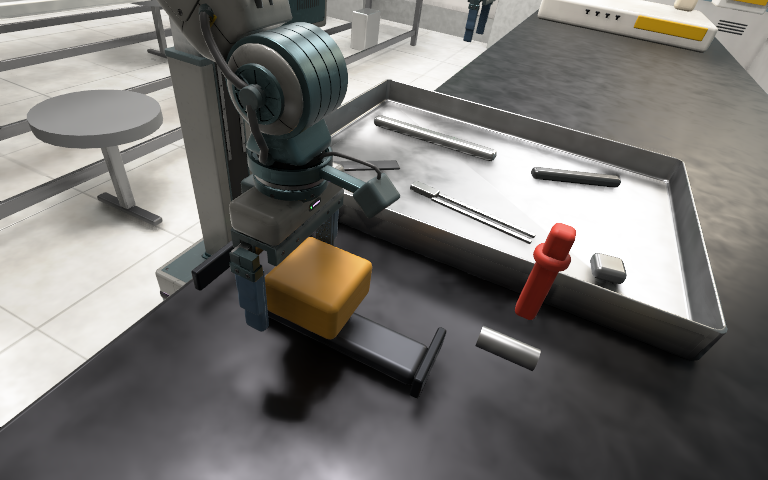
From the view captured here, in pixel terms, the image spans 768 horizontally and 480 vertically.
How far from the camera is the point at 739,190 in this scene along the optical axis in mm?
911

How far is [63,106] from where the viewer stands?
160.0 cm

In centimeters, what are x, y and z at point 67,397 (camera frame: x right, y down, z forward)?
(-29.9, 14.9, 39.3)

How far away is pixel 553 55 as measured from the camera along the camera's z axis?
5.522ft

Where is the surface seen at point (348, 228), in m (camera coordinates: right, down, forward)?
(-0.055, -0.018, 0.645)

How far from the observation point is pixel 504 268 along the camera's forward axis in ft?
1.832

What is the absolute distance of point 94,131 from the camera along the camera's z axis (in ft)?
4.856

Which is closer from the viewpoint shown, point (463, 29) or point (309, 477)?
point (309, 477)

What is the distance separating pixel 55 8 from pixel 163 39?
2200 millimetres

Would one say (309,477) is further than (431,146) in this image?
No

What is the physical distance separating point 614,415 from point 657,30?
7.732 feet

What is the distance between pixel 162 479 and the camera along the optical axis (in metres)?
0.350

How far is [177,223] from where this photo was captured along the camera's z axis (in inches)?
75.27

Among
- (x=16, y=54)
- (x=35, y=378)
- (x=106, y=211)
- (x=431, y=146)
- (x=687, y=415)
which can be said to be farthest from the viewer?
(x=16, y=54)

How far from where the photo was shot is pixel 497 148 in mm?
915

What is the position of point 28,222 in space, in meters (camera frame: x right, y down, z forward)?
(-1.541, -0.076, 1.803)

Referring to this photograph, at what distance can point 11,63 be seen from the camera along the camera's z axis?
271.9cm

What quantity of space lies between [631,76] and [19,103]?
11.235ft

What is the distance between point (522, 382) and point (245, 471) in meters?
0.297

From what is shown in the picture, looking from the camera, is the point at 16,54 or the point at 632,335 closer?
the point at 632,335

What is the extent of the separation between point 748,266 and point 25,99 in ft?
12.028

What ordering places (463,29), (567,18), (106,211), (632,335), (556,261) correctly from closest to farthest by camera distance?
(556,261) → (632,335) → (106,211) → (567,18) → (463,29)

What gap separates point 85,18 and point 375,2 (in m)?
3.488
